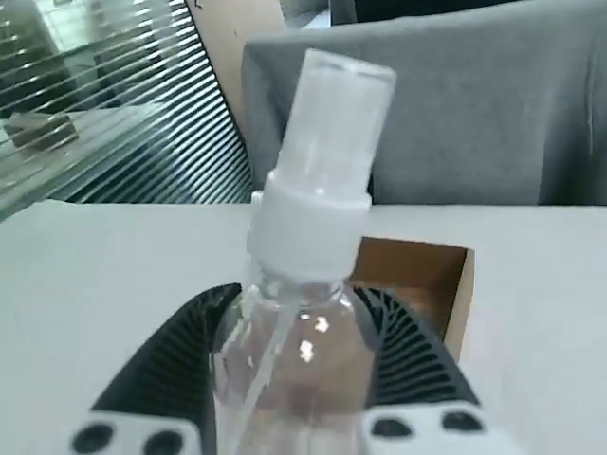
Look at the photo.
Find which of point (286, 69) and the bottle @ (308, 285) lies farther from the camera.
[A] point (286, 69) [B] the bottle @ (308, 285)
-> [A] point (286, 69)
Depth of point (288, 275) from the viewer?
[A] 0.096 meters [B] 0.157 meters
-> [A] 0.096 meters
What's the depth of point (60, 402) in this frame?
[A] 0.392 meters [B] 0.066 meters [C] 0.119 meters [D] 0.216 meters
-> [A] 0.392 meters
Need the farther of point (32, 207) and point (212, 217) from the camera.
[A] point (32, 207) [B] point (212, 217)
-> [A] point (32, 207)
